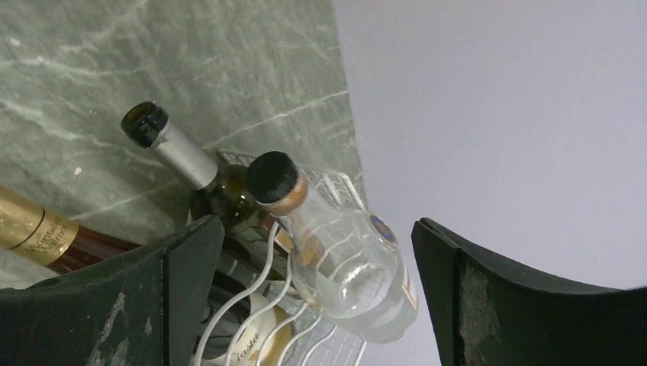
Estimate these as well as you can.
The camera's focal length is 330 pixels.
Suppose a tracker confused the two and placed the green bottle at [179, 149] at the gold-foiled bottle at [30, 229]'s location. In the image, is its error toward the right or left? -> left
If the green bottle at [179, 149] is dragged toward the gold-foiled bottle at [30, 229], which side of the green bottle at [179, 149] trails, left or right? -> right
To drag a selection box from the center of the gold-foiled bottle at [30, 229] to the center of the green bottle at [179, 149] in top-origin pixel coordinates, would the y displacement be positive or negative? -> negative
